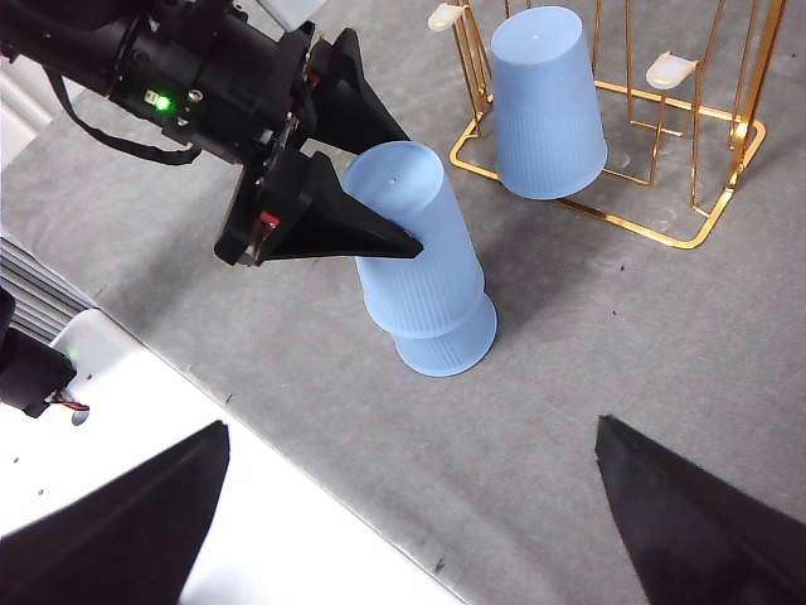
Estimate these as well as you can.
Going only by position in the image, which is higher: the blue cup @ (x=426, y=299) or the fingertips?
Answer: The blue cup @ (x=426, y=299).
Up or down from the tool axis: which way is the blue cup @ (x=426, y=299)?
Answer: Down.
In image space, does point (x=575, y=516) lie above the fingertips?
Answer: No.
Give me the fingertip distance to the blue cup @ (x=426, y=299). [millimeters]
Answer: 220mm.
